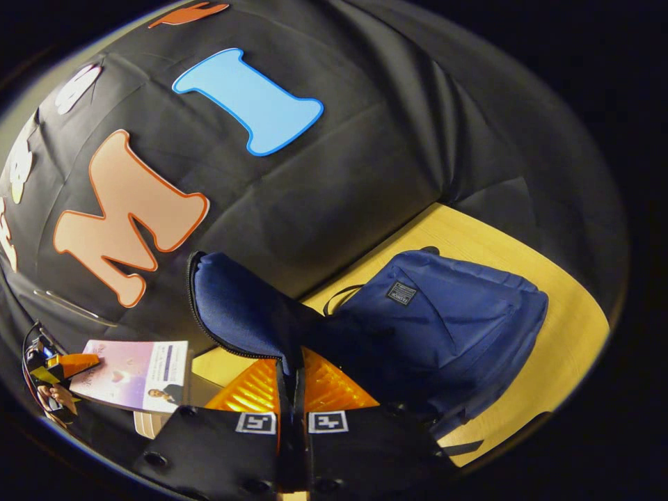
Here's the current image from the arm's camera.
<question>I need to know if the surface at <396, 143> is closer than 58 cm to the camera.</question>
<answer>Yes.</answer>
<question>Please tell me the depth of the surface at <274, 114> as seen from the camera. I need it in cm.</question>
<answer>28.0 cm.</answer>
<question>30 cm — is the surface at <293, 212> closer than that to the camera?</question>
<answer>No.</answer>
